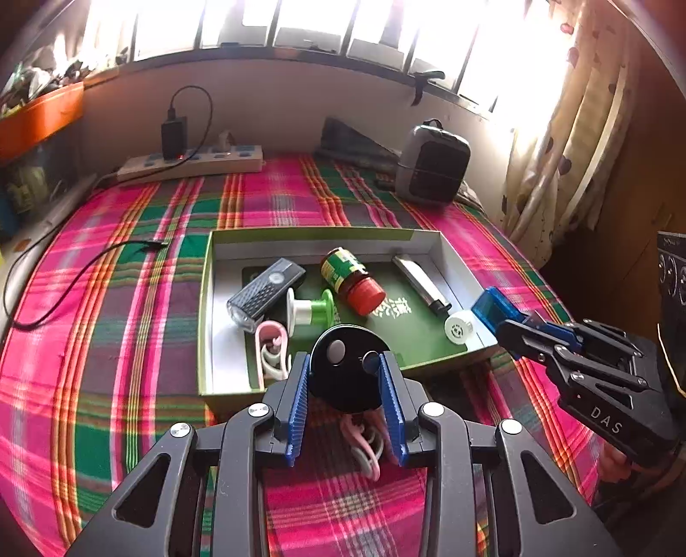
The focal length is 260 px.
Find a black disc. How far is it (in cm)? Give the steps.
Pixel: (348, 389)
Edges: (341, 411), (354, 325)
Size in the image = sqrt((354 - 341)^2 + (411 - 325)^2) = 87 px
Actual size ≈ 4.0 cm
Distance from the camera = focal length * actual size / size in the image = 260 * 4.0 / 87 = 12.0 cm
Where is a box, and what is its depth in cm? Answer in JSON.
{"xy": [236, 254], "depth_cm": 22.8}
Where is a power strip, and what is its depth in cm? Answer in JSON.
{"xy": [244, 157], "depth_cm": 35.9}
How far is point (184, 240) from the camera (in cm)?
23.7
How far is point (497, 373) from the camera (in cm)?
20.8
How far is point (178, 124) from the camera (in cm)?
28.8
